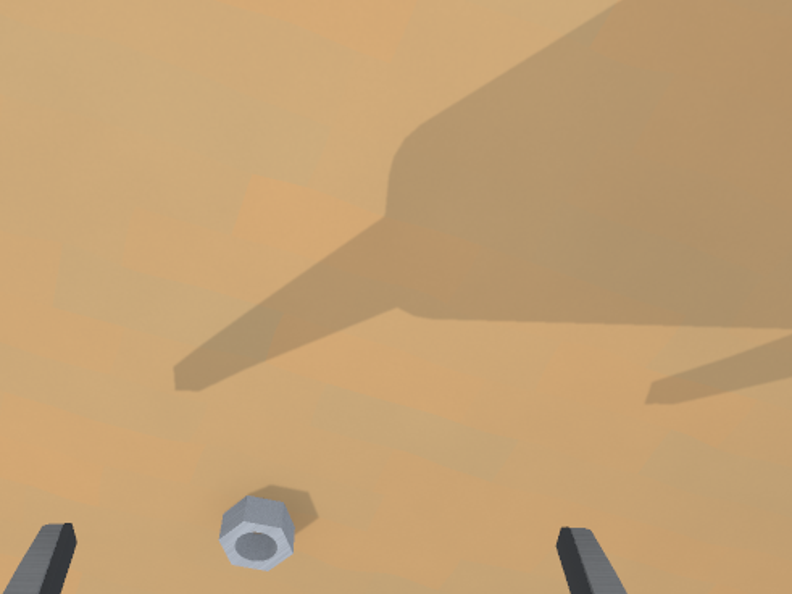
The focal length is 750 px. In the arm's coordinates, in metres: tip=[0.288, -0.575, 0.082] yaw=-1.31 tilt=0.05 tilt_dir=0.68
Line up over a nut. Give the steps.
Nut: at (257, 544)
Spot straight below the gripper: (319, 432)
Offset right in the image ≈ -0.016 m
Offset up in the image ≈ -0.035 m
Image right, in the arm's axes = (cos(yaw), sin(yaw)) = (cos(-1.31), sin(-1.31)) = (0.258, -0.966)
Image up, in the arm's axes = (-sin(yaw), cos(yaw)) = (0.966, 0.258)
Move = offset right · image right + offset up · image up = -0.016 · (0.258, -0.966) + (-0.035) · (0.966, 0.258) = (-0.038, 0.006) m
New position = tip + move = (0.288, -0.575) + (-0.038, 0.006) = (0.250, -0.569) m
Distance to move = √((-0.038)² + 0.006²) = 0.038 m
Lined up before moving (within 0.02 m)? 0.038 ≥ 0.02, so no
